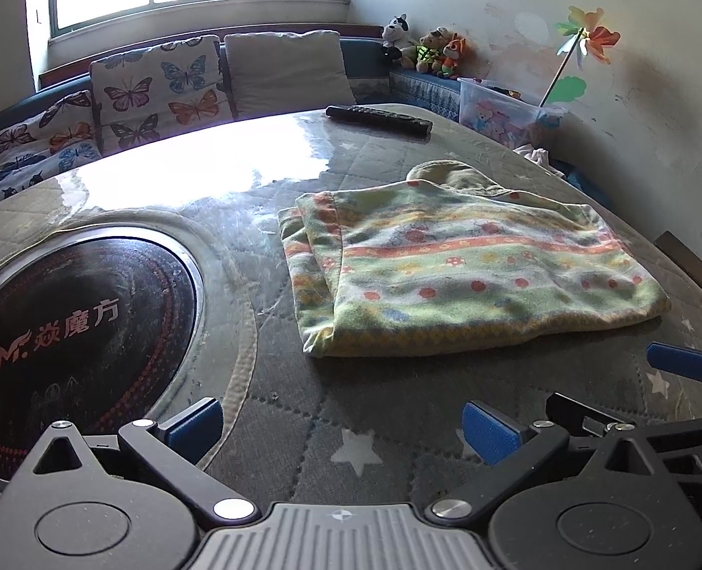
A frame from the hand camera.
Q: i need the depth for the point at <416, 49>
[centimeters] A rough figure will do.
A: around 177 cm
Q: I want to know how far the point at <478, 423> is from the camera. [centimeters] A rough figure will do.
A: around 12 cm
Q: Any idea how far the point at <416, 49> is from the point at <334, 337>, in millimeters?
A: around 2120 mm
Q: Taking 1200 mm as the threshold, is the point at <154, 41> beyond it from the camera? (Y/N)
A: Y
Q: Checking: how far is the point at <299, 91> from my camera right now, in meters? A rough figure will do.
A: around 1.61 m
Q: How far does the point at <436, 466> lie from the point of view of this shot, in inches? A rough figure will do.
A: around 6 in
